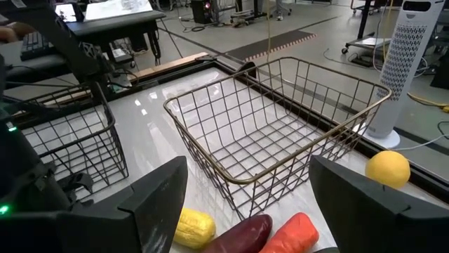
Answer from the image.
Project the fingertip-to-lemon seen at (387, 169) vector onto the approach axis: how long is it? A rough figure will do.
roughly 184 mm
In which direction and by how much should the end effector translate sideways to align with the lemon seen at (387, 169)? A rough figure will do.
216 mm right
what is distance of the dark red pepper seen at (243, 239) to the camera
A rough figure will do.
roughly 277 mm
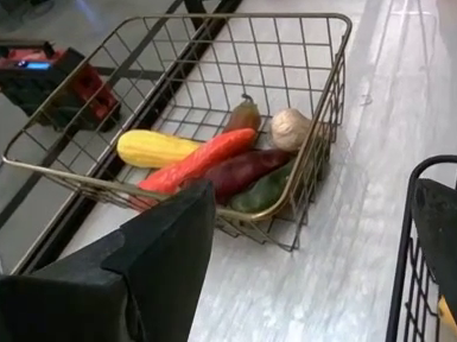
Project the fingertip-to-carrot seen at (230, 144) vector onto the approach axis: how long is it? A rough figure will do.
roughly 258 mm
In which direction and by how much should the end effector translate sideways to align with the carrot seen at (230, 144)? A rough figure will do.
58 mm left
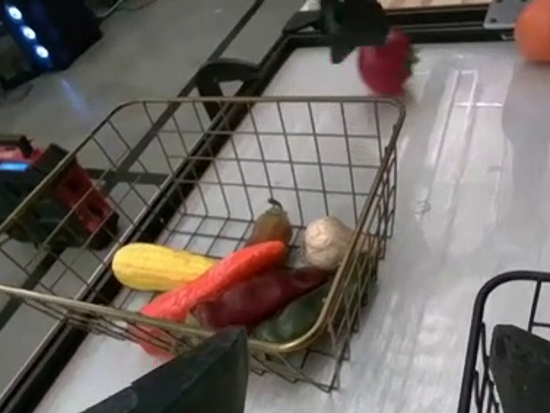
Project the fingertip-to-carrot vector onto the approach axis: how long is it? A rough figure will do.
roughly 263 mm
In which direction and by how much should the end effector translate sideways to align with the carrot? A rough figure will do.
63 mm left
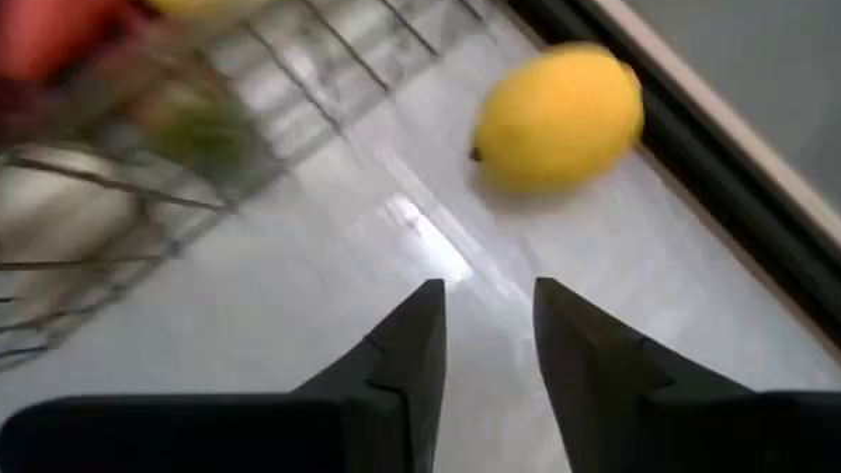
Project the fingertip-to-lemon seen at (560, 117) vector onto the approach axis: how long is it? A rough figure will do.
roughly 84 mm
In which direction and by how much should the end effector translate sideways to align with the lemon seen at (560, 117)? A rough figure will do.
33 mm right
